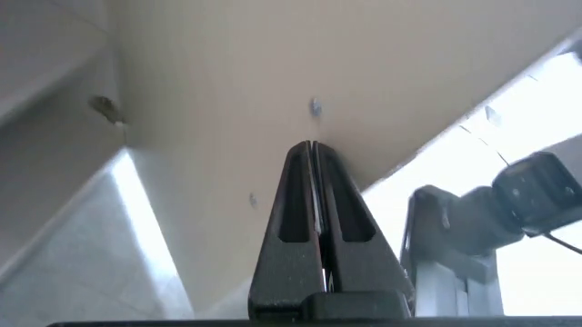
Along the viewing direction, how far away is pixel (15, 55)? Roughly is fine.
35 centimetres.

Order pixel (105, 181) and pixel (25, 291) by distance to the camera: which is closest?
Pixel (25, 291).

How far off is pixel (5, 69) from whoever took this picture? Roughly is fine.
33 centimetres.

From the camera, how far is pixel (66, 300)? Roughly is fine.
56 centimetres.

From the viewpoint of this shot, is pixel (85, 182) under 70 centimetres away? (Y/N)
Y.

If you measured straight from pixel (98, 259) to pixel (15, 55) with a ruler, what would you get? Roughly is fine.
42 centimetres.

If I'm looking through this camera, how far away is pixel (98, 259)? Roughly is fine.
61 centimetres.

